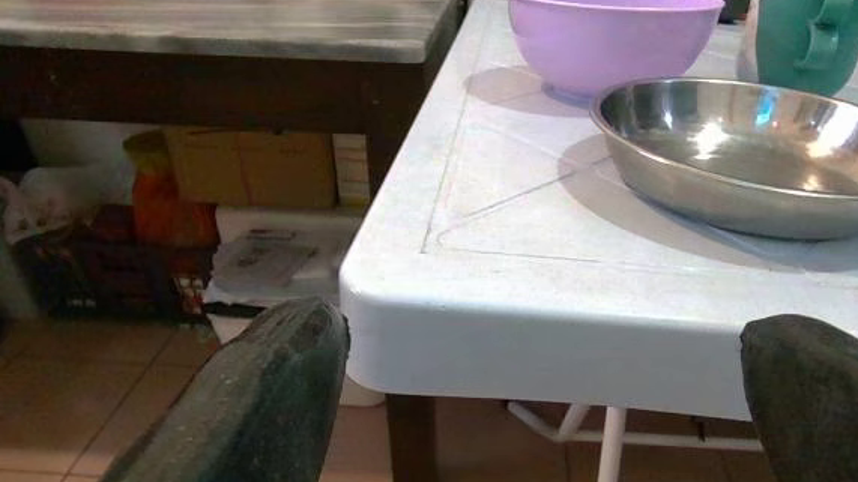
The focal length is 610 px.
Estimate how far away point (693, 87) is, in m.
0.331
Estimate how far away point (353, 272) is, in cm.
21.5
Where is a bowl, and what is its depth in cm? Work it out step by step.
Location: (592, 38)
Edge pixels: (516, 39), (708, 39)
Span in the image = 708 − 516 = 192 px
True span ≈ 12.4 cm
Distance = focal length × true span ÷ span in the image = 610 × 12.4 ÷ 192 = 39.4 cm
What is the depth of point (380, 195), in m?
0.268
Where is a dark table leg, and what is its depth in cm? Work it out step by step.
Location: (409, 413)
Edge pixels: (391, 450), (434, 448)
Span in the image = √((434 − 391)² + (450 − 448)²) = 43 px
True span ≈ 6.6 cm
Distance = focal length × true span ÷ span in the image = 610 × 6.6 ÷ 43 = 93.6 cm
